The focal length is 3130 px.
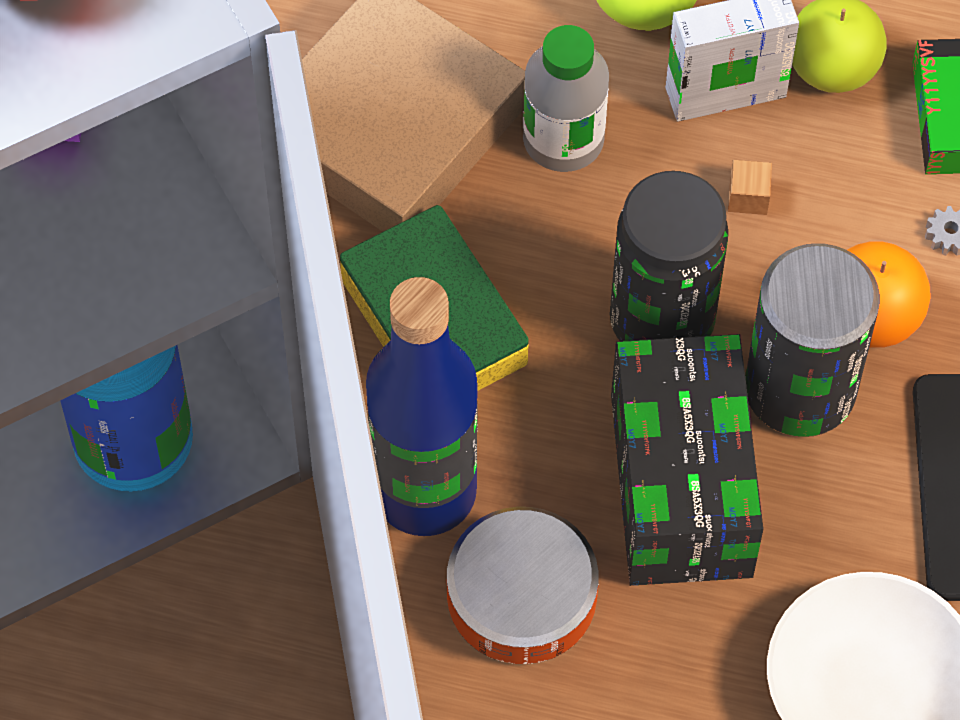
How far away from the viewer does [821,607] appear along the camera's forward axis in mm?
1757

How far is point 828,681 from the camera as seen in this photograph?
175.4 centimetres

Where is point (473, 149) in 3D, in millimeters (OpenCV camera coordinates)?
(-4, -127, 1887)

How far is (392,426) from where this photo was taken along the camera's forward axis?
167.6 centimetres

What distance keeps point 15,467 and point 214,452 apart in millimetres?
114

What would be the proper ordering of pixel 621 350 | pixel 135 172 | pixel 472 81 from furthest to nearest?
pixel 472 81, pixel 621 350, pixel 135 172

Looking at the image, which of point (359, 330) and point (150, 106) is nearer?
point (150, 106)

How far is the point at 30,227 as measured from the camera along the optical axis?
1606 millimetres

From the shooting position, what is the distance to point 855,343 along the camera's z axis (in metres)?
1.726

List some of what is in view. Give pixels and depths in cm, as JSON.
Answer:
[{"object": "can", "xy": [522, 585], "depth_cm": 174.6}, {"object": "gear", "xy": [940, 233], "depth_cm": 187.7}]

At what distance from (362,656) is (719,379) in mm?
404

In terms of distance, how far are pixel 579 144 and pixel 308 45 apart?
0.191 metres

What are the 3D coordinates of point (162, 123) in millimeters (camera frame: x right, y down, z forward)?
(-165, -123, 1634)

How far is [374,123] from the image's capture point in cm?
187.8

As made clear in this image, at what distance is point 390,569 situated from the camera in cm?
127.2

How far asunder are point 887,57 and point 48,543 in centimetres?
59.9

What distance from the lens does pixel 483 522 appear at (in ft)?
5.784

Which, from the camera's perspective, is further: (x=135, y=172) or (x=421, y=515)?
(x=421, y=515)
